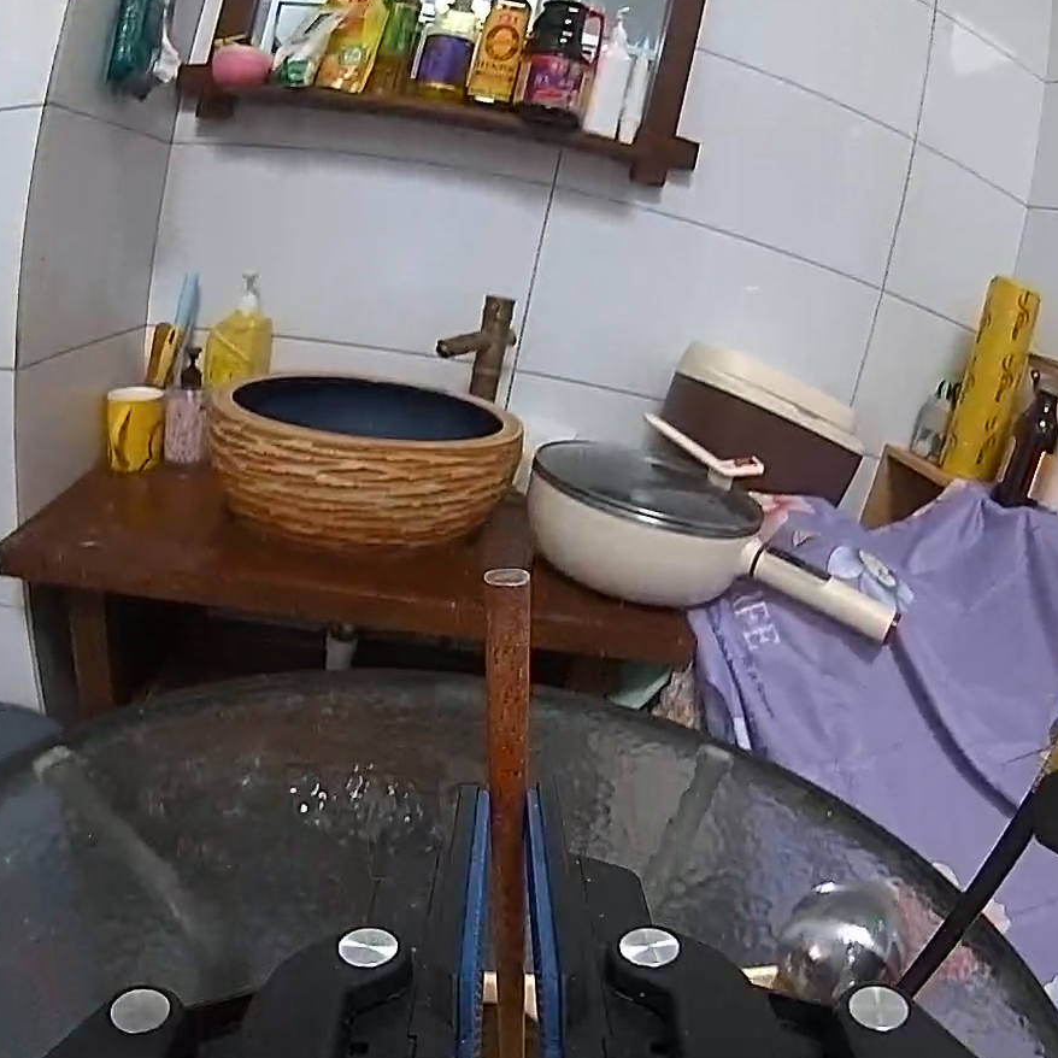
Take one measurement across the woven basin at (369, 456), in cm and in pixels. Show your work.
Real size ≈ 34.9 cm
Opposite edges: (208, 455), (515, 475)
Apparent size = sqrt((515 - 208)^2 + (475 - 455)^2) = 308 px
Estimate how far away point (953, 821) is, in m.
0.664
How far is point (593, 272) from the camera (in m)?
1.043
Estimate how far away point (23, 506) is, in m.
0.730
